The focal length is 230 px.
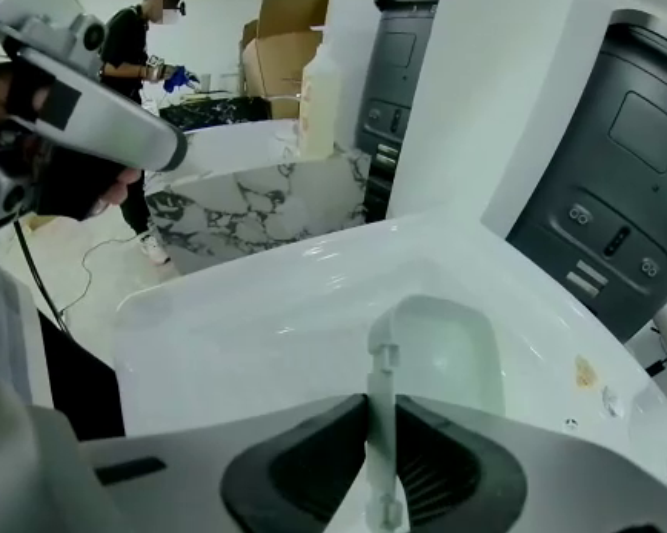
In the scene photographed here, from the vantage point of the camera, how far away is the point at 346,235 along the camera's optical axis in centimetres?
28.9

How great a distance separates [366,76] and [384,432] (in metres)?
1.10

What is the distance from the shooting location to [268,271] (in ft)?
0.79

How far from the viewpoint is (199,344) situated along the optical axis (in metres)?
0.18

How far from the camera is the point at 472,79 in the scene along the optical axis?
25.4 centimetres

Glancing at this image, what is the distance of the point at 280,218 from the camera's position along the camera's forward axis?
0.51m

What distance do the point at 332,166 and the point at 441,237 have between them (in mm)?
295

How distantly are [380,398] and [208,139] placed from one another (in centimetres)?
84.6

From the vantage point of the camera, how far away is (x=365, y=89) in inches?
32.38

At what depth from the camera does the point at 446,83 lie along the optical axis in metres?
0.29

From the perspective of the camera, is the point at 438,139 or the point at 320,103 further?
the point at 320,103

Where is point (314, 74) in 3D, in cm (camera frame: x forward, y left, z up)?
(44.2, 5.9, 41.9)

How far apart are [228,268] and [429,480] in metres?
0.24

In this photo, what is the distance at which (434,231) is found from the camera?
32.1 centimetres

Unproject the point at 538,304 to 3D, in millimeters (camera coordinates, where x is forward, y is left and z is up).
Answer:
(221, -259, -46)

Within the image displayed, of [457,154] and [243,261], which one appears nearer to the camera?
[243,261]

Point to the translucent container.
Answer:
(452, 347)

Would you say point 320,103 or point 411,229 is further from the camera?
point 320,103
